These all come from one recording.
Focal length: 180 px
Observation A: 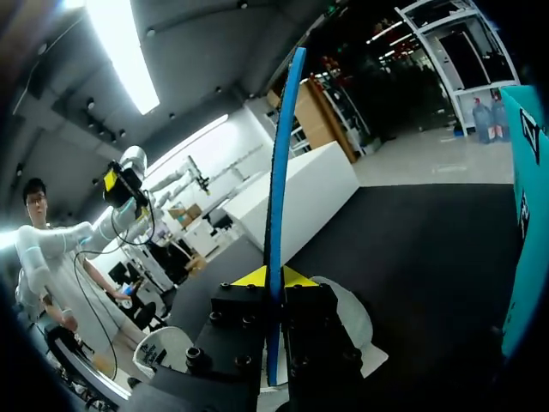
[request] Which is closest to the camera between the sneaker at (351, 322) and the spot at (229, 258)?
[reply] sneaker at (351, 322)
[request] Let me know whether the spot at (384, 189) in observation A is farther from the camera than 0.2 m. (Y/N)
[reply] Y.
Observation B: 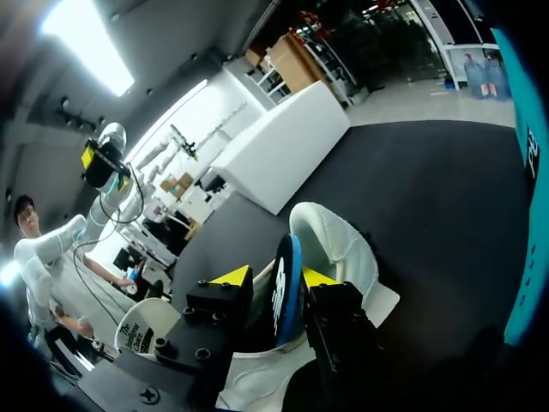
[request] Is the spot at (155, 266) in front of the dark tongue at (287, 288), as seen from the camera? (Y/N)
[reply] N.
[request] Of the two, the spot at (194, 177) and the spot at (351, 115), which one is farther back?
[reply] spot at (194, 177)
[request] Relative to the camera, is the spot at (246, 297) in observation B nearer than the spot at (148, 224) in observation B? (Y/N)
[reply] Y.
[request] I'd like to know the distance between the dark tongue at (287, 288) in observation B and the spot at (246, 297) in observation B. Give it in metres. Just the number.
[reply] 0.02
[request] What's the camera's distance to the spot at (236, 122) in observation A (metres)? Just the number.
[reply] 4.77
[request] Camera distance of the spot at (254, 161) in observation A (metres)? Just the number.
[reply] 4.96
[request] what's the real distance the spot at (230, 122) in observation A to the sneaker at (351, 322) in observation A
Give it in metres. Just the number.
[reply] 5.34
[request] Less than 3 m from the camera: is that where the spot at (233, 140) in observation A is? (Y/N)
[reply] N.
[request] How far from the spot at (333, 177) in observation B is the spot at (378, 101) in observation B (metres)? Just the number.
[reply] 2.86
